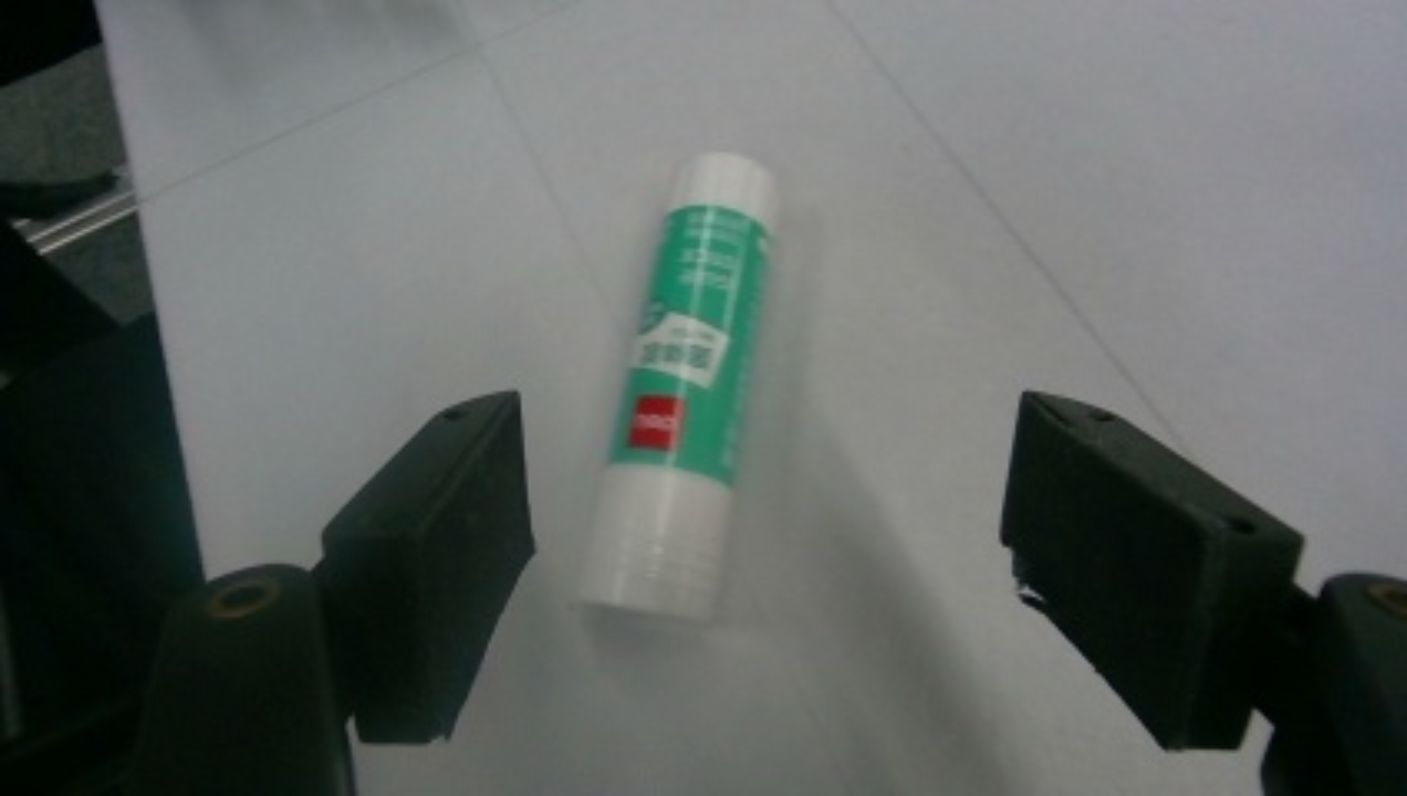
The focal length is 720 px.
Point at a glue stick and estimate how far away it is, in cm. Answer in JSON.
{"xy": [665, 485], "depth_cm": 12.7}
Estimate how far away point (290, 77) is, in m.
0.211
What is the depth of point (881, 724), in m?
0.135
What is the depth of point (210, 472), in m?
0.170
